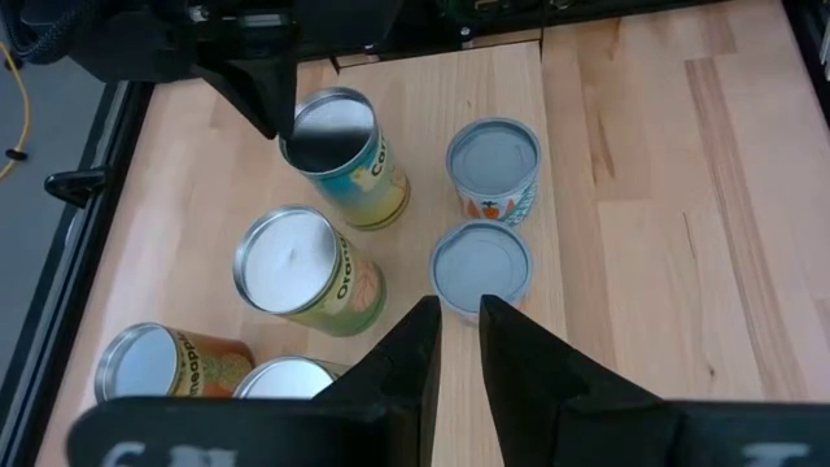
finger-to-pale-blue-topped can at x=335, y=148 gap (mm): 191
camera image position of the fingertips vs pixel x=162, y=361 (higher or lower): higher
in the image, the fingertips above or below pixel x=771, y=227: below
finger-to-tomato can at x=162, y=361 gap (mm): 272
